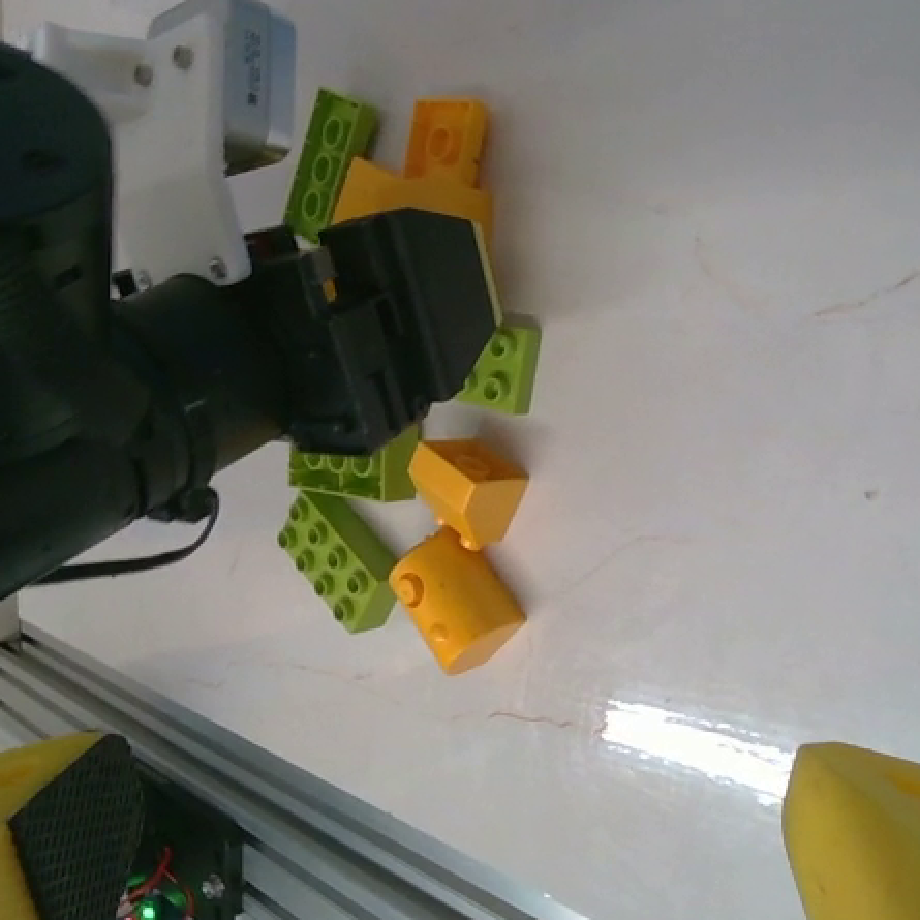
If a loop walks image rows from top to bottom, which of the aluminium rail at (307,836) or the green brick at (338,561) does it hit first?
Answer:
The green brick
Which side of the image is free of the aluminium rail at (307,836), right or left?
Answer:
Right
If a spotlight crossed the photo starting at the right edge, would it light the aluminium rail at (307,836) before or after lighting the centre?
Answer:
After
